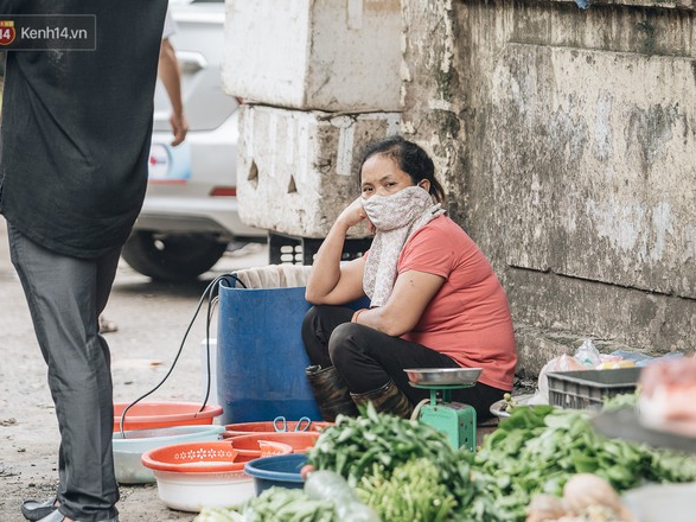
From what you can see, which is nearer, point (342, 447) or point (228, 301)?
point (342, 447)

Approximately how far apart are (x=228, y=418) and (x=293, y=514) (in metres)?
4.04

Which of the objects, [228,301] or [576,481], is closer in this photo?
[576,481]

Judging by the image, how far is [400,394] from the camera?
9767 millimetres

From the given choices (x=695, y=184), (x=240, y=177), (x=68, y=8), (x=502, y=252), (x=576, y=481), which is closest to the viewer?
(x=576, y=481)

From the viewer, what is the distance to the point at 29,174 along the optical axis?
8.24 meters

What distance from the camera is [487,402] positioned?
9750 mm

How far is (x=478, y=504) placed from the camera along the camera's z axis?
672 cm

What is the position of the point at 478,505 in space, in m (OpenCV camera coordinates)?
(0.31, 0.58, 6.71)

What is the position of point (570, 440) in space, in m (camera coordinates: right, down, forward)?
(0.55, 0.45, 7.01)

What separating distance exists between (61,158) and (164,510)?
1.52 metres

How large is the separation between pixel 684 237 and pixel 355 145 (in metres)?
3.41

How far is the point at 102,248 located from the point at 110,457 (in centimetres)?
63

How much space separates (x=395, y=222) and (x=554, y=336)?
140cm

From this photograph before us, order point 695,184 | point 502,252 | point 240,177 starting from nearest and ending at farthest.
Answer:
point 695,184, point 502,252, point 240,177

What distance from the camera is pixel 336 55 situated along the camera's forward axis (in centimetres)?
1298

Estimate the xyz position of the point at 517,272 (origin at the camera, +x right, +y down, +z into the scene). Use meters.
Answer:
(0.69, 0.05, 11.59)

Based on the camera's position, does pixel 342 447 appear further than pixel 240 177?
No

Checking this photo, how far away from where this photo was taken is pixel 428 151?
39.6 ft

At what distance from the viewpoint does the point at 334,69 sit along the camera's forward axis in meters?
13.0

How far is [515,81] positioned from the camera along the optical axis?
1135 centimetres

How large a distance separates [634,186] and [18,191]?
2.86 metres

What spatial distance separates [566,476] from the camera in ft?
22.3
